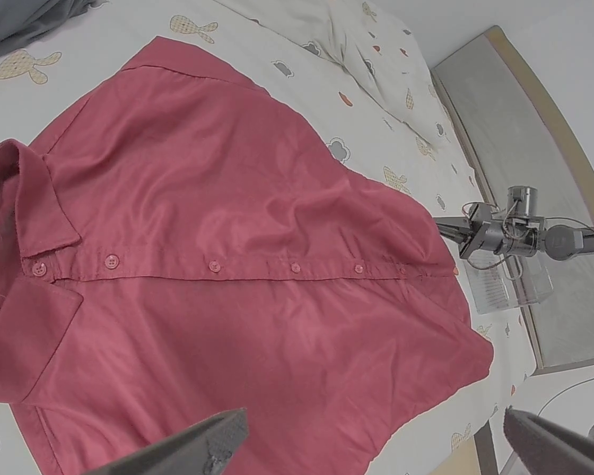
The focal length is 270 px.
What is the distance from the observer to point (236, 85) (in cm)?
29.9

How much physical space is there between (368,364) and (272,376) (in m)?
0.12

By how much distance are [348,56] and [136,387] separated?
689mm

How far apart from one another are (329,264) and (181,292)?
170mm

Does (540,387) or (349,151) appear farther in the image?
(540,387)

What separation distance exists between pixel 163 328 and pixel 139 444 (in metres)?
0.09

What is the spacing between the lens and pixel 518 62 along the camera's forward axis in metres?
0.85

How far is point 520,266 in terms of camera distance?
46.2cm

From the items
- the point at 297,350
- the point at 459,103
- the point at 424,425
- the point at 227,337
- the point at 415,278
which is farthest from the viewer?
the point at 459,103

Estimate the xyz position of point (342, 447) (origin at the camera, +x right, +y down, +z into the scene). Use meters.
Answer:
(0.035, 0.208, 0.224)

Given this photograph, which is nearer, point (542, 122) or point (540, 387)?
point (540, 387)

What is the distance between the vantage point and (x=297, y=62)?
0.51m

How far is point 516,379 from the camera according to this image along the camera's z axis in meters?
0.51

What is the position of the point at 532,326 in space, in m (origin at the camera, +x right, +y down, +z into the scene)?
(0.772, 0.280, 0.660)

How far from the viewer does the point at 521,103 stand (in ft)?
2.67

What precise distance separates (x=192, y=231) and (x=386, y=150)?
0.45 meters

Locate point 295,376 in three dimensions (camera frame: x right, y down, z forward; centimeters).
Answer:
(-0.7, 13.3, 24.9)

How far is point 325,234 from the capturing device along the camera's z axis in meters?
0.34

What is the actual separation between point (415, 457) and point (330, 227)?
33.8cm

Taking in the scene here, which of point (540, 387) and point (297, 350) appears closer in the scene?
point (297, 350)

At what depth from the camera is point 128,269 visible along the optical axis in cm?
21.5

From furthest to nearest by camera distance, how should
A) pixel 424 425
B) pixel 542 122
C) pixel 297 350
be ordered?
1. pixel 542 122
2. pixel 424 425
3. pixel 297 350

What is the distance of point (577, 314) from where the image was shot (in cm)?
54.0
